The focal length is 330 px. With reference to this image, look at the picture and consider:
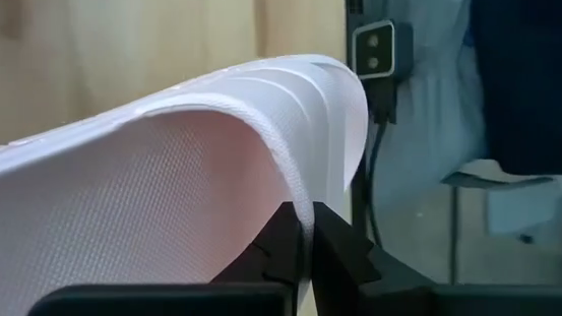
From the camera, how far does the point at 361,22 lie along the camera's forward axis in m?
0.30

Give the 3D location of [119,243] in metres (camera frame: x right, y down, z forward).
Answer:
(-0.061, 0.032, 0.121)

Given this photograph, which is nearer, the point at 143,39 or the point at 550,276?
the point at 143,39

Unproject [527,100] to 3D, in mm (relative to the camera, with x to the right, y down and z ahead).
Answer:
(457, -107, 608)

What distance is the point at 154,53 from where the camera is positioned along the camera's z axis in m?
0.24

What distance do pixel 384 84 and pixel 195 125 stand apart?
0.21 metres

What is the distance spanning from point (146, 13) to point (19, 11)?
7.4 centimetres

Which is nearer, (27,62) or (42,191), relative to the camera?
(42,191)

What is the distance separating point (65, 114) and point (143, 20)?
0.275ft

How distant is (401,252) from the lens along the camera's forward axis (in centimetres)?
160.4

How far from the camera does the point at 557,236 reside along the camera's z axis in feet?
8.48

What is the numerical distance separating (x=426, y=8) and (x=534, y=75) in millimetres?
228

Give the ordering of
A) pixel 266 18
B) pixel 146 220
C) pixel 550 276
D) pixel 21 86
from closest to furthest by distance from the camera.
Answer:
pixel 146 220
pixel 21 86
pixel 266 18
pixel 550 276

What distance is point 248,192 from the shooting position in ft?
0.44

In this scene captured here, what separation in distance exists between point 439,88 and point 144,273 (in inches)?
26.40

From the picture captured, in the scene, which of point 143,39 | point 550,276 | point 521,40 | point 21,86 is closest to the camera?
point 21,86

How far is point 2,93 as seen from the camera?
196 mm

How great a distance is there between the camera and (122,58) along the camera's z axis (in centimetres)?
22.8

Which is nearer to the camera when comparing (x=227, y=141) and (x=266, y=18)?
(x=227, y=141)

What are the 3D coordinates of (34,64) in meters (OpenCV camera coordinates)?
(-0.154, -0.058, 0.202)

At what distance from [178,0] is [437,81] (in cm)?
56.8

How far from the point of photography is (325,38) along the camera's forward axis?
31.9 centimetres

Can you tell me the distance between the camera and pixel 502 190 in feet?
2.12
